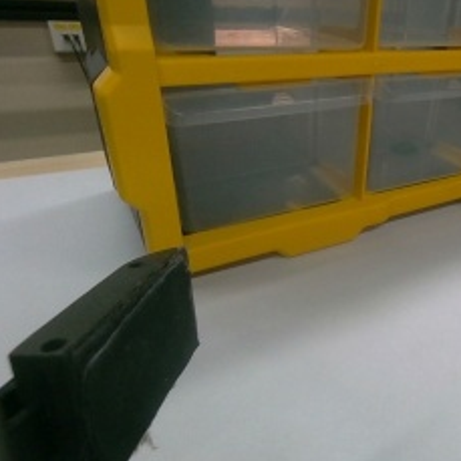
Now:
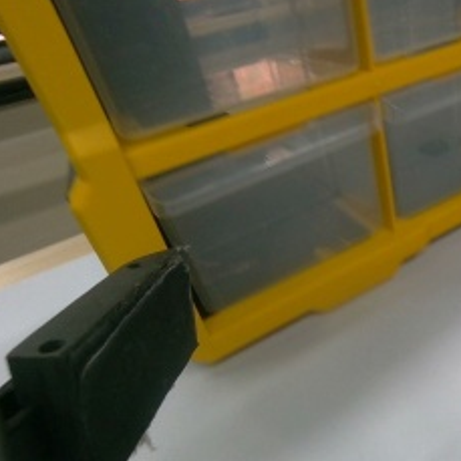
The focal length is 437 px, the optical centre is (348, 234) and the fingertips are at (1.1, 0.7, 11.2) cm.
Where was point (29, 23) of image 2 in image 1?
out of view
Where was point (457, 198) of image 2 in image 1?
[419, 187]
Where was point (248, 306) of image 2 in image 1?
[223, 234]
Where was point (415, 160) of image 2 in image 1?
[387, 153]
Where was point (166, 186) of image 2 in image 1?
[182, 99]
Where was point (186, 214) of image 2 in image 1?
[194, 127]
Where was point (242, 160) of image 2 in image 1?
[252, 96]
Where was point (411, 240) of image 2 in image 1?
[375, 211]
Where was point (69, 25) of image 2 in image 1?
out of view
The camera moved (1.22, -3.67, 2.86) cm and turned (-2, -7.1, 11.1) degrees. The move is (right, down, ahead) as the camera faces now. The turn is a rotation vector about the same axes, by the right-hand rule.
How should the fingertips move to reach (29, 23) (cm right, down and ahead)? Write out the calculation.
Same point in image 1: out of view, so can't triangulate
Depth: about 13.7 cm
Right of the camera = (x - centre x) * depth / focal length = (29 - 348) * 13.7 / 437 = -10.0 cm
Down from the camera = (y - centre y) * depth / focal length = (23 - 234) * 13.7 / 437 = -6.6 cm
Offset = (right, down, depth) - fingertips = (-10.0, -6.6, 13.7) - (1.1, 0.7, 11.2) = (-11.1, -7.3, 2.5) cm
Between the fingers? no
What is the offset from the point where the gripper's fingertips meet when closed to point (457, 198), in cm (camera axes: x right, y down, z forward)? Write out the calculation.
Same point in image 1: (419, 187)
Lens distortion: small
With the camera's turn undone = (419, 187) rotated by (2, 7.1, -11.1) degrees = (464, 152)
Parallax in y = 152 - 198 = -46 px
Pixels from centre = 152 - 234 = -82 px
Depth = (focal length * move down - pixels from centre * move ahead) / parallax = (437 * (-3.67) - (-82) * 2.86) / (-46) = (-1603.79 - (-234.52)) / (-46) = -1369.27 / (-46) = 29.8 cm
Right of the camera = (x - centre x) * depth / focal length = (457 - 348) * 29.8 / 437 = 7.4 cm
Down from the camera = (y - centre y) * depth / focal length = (198 - 234) * 29.8 / 437 = -2.5 cm
Offset = (right, down, depth) - fingertips = (7.4, -2.5, 29.8) - (1.1, 0.7, 11.2) = (6.3, -3.2, 18.6) cm
Between the fingers? no
